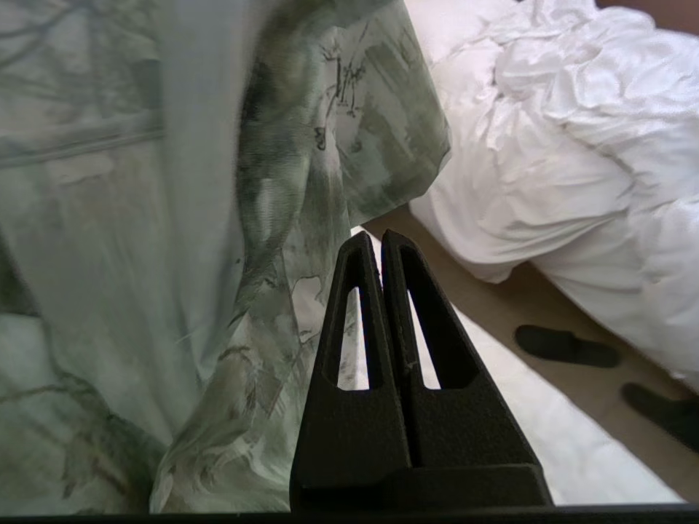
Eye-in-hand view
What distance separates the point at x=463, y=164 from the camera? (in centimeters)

The camera is 121.4 centimeters from the point at x=463, y=164.

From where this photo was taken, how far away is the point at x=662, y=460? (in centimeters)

Looks like 114.2 centimeters.

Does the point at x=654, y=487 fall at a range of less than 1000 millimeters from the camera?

yes

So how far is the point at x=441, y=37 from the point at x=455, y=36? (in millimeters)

Estimated: 46 millimeters.

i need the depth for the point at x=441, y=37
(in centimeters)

The depth is 146.8 centimeters.

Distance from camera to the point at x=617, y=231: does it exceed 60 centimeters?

yes

